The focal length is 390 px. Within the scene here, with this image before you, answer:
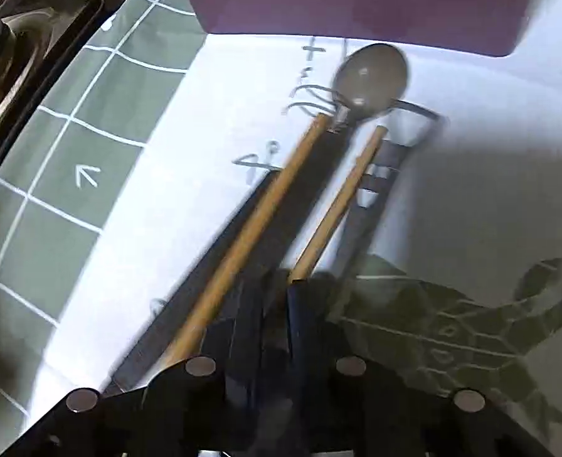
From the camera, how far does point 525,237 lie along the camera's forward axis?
0.127 meters

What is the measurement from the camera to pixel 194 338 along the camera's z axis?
0.434 ft

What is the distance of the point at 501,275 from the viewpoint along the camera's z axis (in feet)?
0.407

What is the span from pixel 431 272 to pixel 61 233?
0.526ft

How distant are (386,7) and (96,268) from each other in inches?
6.95

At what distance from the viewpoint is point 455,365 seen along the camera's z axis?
4.59 inches

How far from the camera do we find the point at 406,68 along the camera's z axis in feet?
0.537

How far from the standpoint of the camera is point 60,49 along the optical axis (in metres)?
0.211

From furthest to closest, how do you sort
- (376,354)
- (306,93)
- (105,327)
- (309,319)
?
(306,93), (105,327), (376,354), (309,319)

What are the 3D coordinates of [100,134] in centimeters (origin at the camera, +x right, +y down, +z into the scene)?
(-9.3, -4.7, 17.9)

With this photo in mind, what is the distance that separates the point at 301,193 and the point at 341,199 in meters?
0.016

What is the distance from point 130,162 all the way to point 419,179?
0.430ft

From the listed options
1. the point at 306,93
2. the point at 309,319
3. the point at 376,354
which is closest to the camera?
the point at 309,319

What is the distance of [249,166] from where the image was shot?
0.160 meters

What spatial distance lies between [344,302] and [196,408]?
0.237ft

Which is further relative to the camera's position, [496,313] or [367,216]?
[367,216]

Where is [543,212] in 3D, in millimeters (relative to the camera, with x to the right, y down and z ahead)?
(105, -4, 129)

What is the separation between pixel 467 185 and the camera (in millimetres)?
139

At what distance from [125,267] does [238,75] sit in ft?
0.351

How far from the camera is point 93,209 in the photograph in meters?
0.166

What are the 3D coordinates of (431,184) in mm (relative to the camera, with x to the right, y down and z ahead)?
(59, -16, 142)

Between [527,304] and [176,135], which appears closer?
[527,304]

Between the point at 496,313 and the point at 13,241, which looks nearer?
the point at 496,313
